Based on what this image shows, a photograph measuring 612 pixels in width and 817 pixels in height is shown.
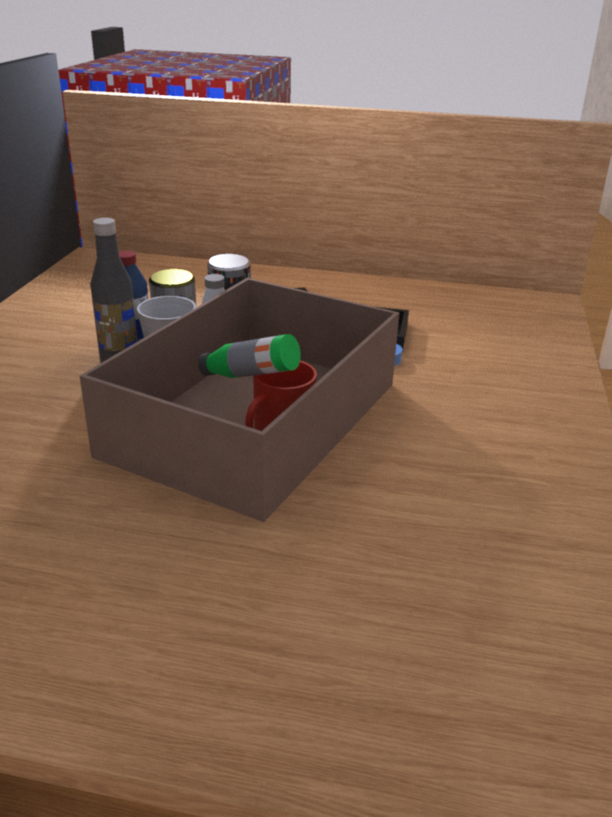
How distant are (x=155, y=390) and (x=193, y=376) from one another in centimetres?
8.9

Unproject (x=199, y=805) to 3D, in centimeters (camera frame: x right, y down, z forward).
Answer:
(-8.4, 31.3, 60.6)

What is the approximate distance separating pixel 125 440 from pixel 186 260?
0.765 metres

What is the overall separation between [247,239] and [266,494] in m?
0.905

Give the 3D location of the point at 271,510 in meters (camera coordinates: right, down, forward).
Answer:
(-0.040, 0.119, 0.895)

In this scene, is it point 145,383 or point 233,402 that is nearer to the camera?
point 145,383

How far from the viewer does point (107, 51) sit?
360.4 centimetres

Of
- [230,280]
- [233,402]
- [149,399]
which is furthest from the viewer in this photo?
[230,280]

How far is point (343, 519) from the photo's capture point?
893mm

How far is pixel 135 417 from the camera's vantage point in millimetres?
912

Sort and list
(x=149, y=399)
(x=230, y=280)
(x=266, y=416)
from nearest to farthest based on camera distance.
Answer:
1. (x=149, y=399)
2. (x=266, y=416)
3. (x=230, y=280)

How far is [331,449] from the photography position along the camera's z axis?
3.339 feet

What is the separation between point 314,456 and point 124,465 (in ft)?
0.783

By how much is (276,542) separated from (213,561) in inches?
2.91

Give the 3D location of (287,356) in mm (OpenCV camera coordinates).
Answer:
(-23, -64, 937)

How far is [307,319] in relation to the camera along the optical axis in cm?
118.9

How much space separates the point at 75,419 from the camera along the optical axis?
1.068 metres

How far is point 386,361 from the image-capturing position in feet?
3.681

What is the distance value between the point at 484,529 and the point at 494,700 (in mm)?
238

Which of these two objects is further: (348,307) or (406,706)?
(348,307)

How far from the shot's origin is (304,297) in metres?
1.174

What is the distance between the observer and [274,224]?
161.7 cm

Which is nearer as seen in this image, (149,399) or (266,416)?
(149,399)
